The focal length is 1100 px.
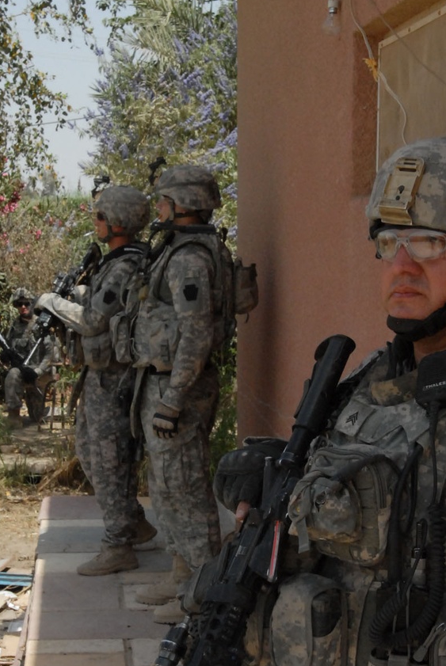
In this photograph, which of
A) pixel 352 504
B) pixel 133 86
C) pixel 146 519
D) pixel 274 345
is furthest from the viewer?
pixel 133 86

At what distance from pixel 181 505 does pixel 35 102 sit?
603 cm

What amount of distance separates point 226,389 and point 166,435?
3.06m

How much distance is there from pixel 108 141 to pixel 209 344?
28.9 ft

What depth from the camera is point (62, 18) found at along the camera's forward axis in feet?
33.6

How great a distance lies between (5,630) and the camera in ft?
18.6

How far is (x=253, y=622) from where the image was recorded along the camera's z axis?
1907 millimetres

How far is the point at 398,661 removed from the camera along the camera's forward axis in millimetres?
1705

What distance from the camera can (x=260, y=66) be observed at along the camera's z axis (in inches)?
219

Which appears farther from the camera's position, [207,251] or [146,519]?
[146,519]

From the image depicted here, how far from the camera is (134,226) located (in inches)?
227

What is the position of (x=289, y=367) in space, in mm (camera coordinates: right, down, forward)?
(301, 154, 4967)

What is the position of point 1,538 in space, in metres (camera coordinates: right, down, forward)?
(-1.48, 1.38, 7.39)

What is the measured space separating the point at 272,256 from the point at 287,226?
0.38 metres

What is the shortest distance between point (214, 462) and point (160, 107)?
605 cm

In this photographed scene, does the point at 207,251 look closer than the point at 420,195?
No

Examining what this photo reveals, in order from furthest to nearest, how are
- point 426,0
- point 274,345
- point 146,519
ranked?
point 146,519 > point 274,345 > point 426,0

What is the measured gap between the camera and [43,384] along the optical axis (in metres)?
10.6

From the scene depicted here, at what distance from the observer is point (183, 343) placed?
480 centimetres

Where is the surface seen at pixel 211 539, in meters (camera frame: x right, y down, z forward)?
(-0.05, 0.95, 5.06)

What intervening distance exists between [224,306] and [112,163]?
786cm

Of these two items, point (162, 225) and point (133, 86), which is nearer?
point (162, 225)

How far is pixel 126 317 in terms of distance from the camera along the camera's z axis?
5.29 metres
